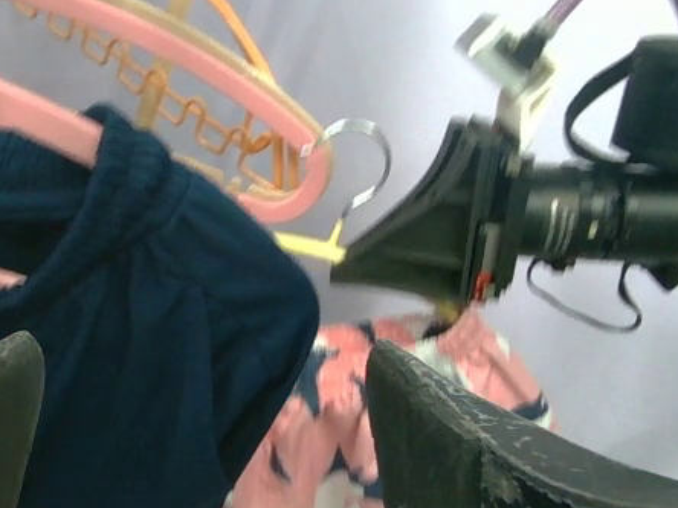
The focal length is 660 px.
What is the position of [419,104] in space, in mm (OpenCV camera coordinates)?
(98, -190, 871)

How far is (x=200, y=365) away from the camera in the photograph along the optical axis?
0.315 metres

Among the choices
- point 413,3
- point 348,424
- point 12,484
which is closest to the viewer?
point 12,484

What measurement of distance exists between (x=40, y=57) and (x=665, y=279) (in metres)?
0.677

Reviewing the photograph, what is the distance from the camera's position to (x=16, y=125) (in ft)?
0.829

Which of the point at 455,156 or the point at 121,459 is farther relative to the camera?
the point at 455,156

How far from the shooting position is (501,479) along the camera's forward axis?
8.0cm

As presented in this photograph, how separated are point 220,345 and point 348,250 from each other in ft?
0.381

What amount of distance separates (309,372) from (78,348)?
175 mm

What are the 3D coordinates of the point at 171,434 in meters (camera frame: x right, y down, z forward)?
(-0.087, 0.093, 0.330)

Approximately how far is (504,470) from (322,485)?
0.410 meters

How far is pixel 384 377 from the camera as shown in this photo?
0.136 metres

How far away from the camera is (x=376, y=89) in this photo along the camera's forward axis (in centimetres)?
89.7

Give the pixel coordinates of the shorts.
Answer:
[348,498]

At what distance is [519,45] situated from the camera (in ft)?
1.208

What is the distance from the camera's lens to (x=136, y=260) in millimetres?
298

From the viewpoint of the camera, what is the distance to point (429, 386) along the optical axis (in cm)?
11.5

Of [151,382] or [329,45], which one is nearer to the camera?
[151,382]
